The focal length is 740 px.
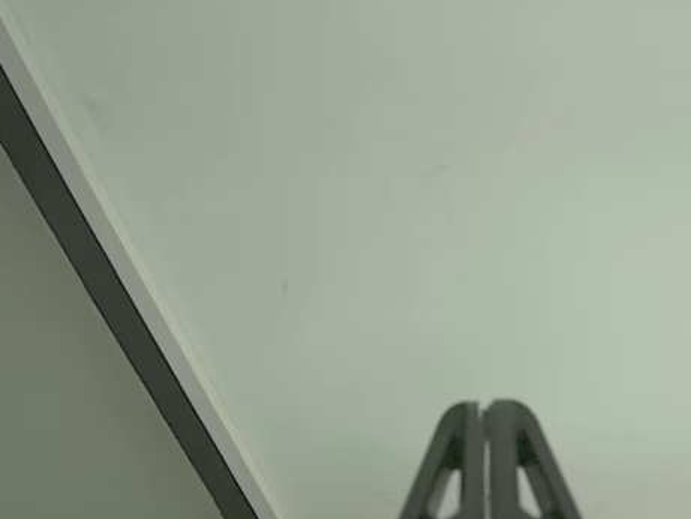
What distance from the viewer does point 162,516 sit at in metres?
0.774

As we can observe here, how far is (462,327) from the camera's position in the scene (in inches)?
27.14

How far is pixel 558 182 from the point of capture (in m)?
0.612

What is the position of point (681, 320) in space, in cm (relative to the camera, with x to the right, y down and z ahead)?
(30.9, 5.3, 63.4)

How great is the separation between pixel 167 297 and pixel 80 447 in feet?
0.531

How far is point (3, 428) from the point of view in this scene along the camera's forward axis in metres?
0.634

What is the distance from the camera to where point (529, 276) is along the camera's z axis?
65.2 centimetres

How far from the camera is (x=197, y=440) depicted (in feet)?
2.684

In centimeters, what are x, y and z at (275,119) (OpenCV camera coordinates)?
(-5.5, -11.5, 64.9)

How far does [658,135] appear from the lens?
576 mm

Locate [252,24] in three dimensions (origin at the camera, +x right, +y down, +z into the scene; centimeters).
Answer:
(-6.9, -18.2, 62.1)

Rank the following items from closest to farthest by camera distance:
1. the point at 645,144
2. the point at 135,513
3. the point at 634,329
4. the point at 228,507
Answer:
the point at 645,144
the point at 634,329
the point at 135,513
the point at 228,507

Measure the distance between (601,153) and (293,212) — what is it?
0.897 feet

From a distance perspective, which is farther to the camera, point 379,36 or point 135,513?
point 135,513

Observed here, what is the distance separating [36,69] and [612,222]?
501 mm

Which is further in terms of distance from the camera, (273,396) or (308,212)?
(273,396)

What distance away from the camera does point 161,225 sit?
71.8cm

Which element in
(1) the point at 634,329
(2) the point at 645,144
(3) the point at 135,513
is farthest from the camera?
(3) the point at 135,513

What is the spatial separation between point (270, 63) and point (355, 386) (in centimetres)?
31.4

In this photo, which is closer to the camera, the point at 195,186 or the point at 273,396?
the point at 195,186

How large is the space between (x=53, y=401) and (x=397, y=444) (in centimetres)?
33.1

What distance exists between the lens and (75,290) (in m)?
0.752

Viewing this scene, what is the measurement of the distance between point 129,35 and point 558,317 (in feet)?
1.420
